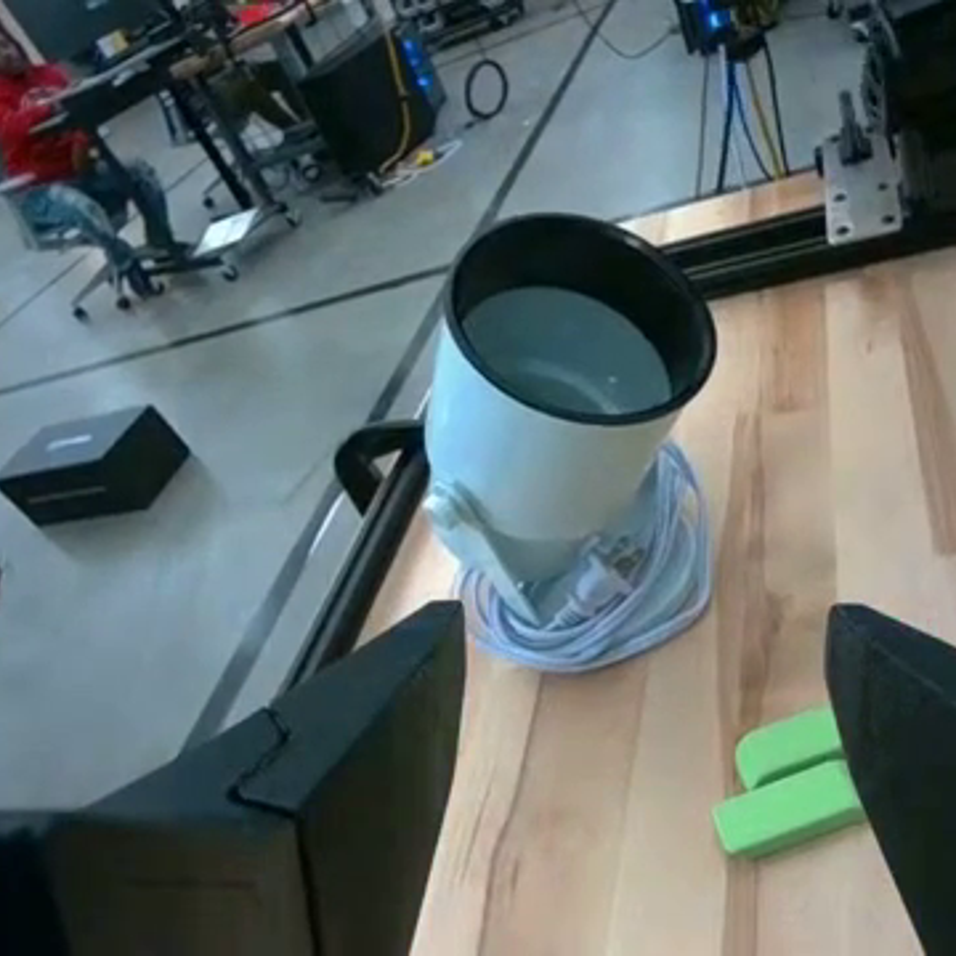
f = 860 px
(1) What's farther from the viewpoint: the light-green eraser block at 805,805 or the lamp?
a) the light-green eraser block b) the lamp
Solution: b) the lamp
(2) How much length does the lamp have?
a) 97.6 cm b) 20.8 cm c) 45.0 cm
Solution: b) 20.8 cm
